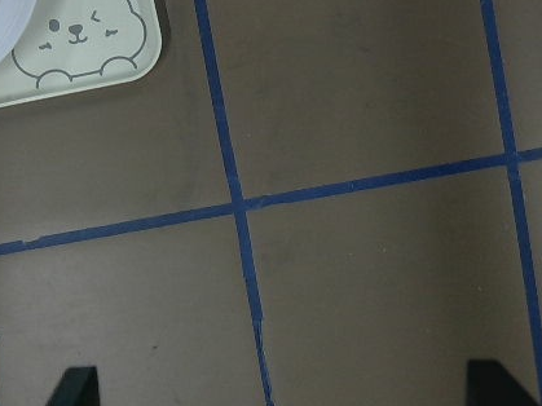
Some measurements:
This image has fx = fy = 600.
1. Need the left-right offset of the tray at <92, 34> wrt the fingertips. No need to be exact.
The side offset from the fingertips to the tray at <92, 34> works out to 13 centimeters left.
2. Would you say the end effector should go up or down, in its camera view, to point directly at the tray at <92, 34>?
From the wrist cam's viewpoint, getting the tool on the tray at <92, 34> means going up.
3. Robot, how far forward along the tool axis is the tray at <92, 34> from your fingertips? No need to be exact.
Depth-wise, along the approach, the tray at <92, 34> lies in front of the fingers by 37 centimeters.
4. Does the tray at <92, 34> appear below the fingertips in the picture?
No.
